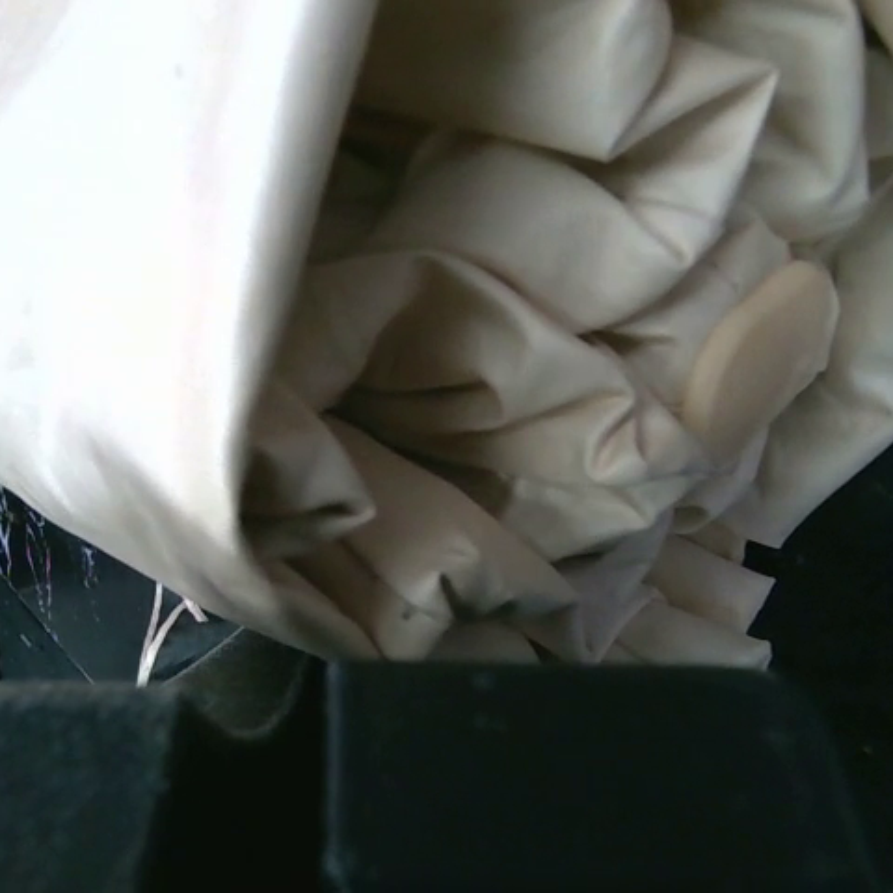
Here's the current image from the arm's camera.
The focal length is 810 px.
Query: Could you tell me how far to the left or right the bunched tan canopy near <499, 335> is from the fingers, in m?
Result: right 0.017
